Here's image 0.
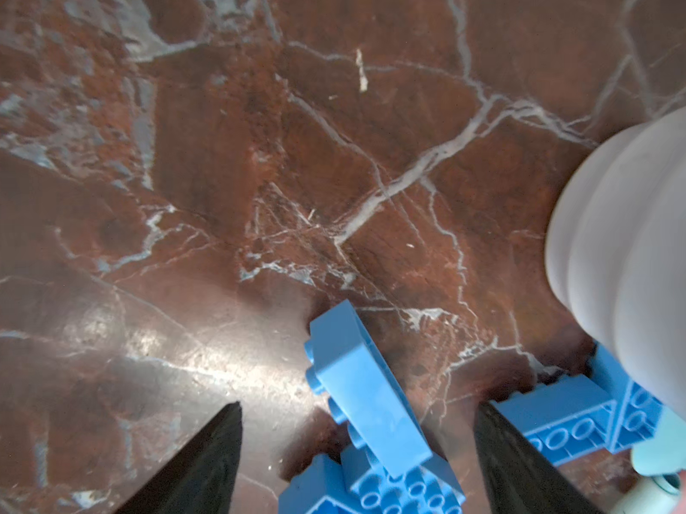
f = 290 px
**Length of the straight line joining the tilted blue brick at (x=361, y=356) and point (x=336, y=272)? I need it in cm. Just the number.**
3.5

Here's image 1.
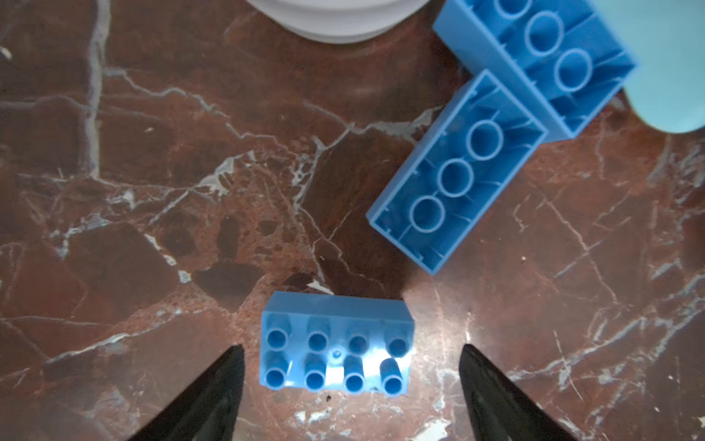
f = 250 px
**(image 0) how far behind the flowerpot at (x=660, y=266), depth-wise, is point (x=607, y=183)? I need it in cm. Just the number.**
2.2

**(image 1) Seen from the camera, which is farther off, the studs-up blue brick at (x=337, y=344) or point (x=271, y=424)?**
point (x=271, y=424)

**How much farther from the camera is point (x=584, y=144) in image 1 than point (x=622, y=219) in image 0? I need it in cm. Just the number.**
2.1

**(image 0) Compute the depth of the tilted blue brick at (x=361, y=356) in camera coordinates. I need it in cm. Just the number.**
9.7

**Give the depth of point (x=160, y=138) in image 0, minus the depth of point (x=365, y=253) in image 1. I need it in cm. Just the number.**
-2.2

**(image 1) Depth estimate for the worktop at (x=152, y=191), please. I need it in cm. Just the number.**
11.0

